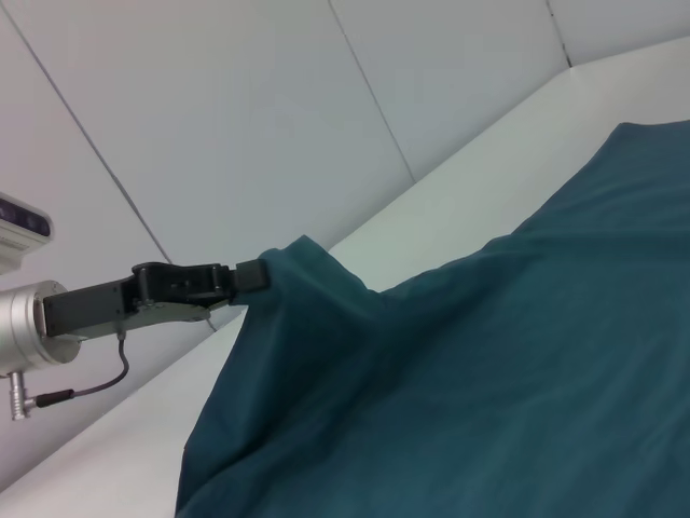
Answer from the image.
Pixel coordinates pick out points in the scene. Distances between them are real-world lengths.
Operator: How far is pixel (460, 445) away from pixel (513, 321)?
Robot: Just about 13.6 centimeters.
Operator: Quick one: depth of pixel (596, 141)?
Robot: Its depth is about 77.4 centimeters.
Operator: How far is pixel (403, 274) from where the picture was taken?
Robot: I'd estimate 71.3 centimeters.
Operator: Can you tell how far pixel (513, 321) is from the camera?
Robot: It's 50.8 centimeters away.
